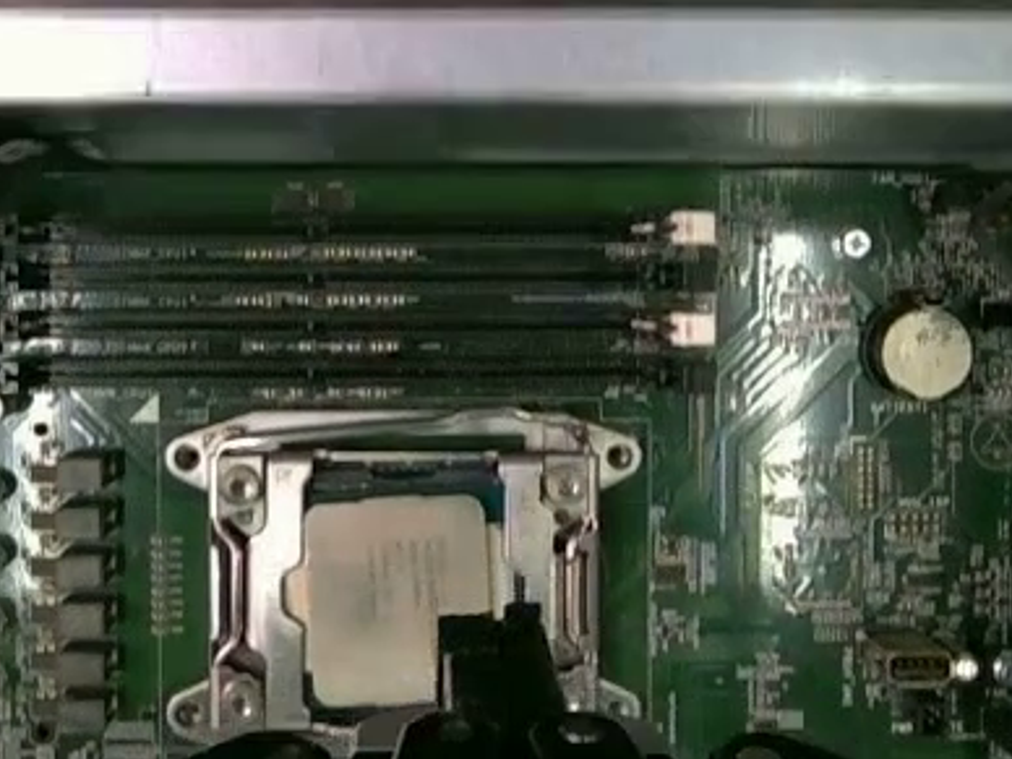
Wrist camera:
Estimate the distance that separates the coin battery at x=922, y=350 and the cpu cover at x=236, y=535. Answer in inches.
6.0 in

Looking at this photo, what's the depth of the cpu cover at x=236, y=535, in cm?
22.0 cm

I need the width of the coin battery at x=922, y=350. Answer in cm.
2.3 cm

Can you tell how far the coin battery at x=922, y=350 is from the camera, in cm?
22.2 cm

